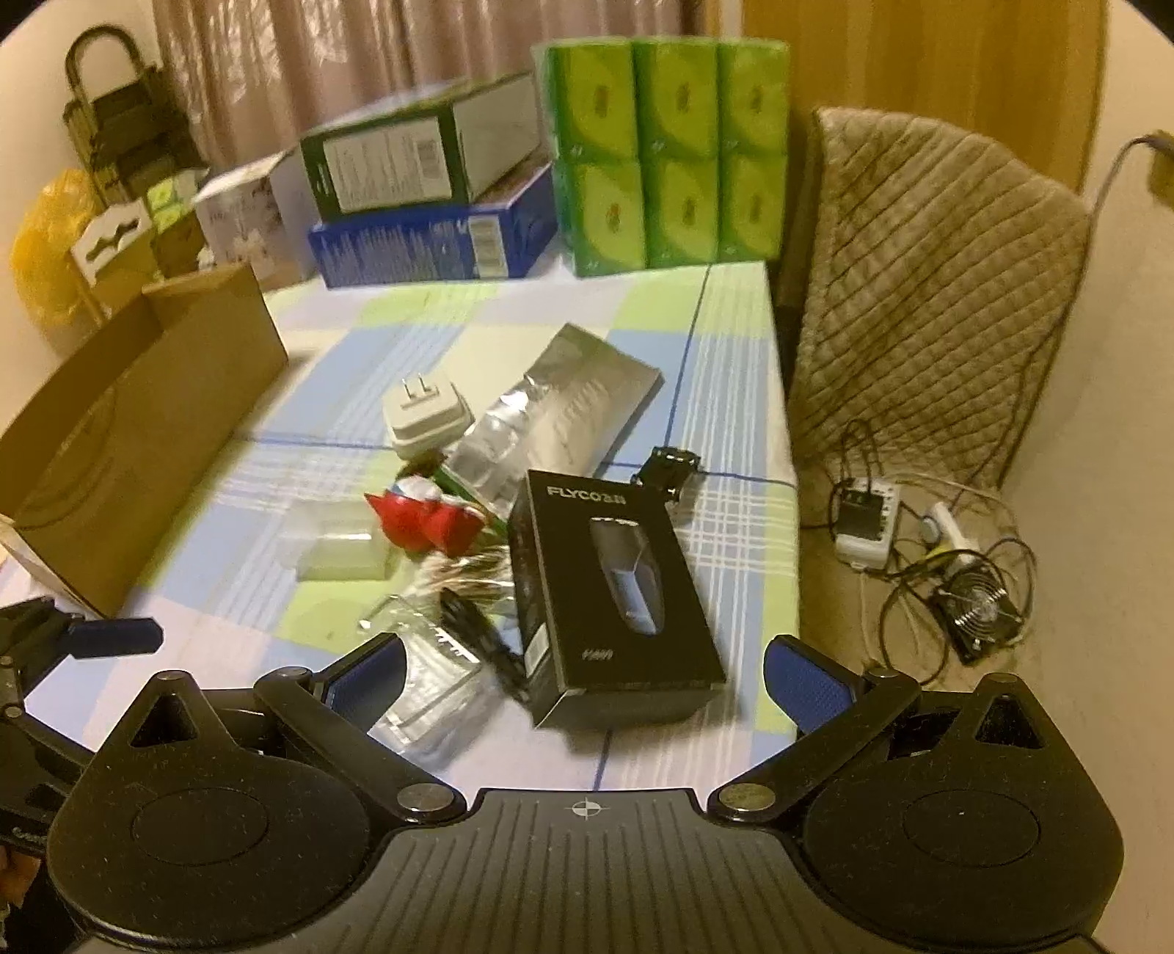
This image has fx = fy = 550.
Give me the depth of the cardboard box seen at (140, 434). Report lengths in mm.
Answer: The depth is 331 mm.
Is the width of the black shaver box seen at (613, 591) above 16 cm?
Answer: No
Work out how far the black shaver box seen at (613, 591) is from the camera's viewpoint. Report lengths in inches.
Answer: It's roughly 9.5 in from the lens.
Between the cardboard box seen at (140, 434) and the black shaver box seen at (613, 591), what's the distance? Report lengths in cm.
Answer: I'd say 39.4 cm.
